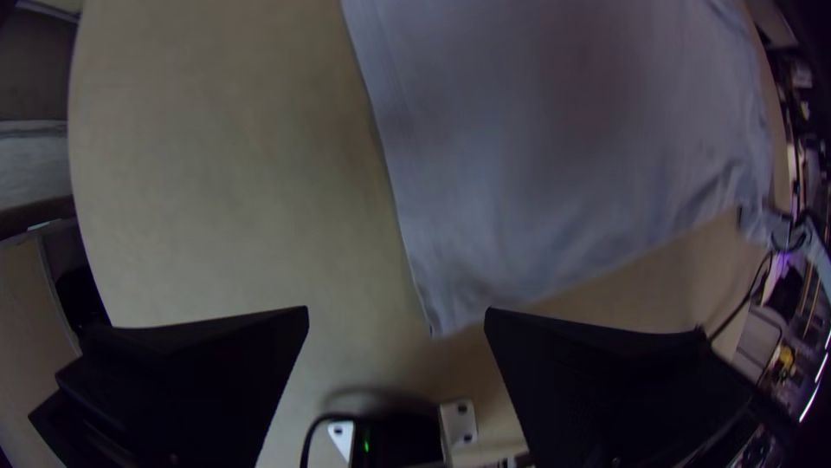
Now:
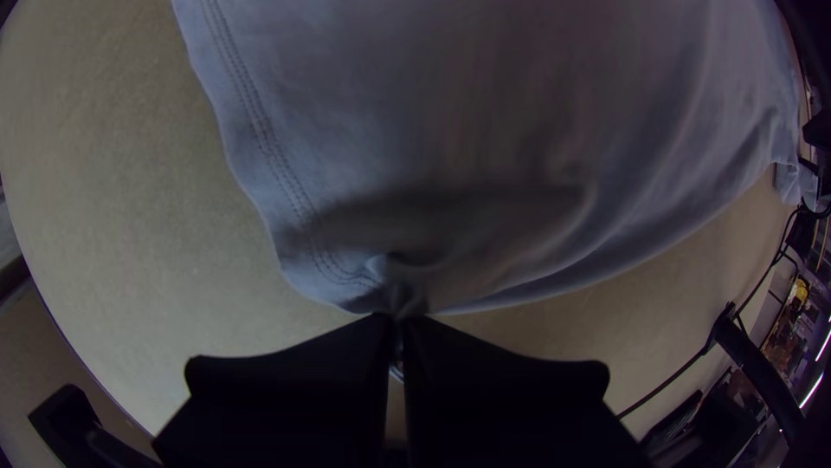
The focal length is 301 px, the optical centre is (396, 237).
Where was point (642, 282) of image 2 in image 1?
[618, 277]
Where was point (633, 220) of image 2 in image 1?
[608, 224]
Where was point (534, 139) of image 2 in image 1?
[548, 162]
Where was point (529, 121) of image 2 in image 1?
[546, 152]
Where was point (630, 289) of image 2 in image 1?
[609, 280]
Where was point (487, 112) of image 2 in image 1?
[525, 143]
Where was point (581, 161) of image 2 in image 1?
[574, 179]
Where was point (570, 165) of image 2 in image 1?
[567, 180]
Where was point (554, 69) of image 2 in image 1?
[562, 125]
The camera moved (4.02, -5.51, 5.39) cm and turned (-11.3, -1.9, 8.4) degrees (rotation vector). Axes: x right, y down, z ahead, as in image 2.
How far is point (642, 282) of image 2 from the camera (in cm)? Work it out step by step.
Same point in image 1: (618, 277)
Lens distortion: too large to triangulate
Depth by eye ≈ 12.0 cm
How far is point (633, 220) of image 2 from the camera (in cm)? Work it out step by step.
Same point in image 1: (608, 224)
Lens distortion: too large to triangulate
Depth by eye ≈ 10.2 cm
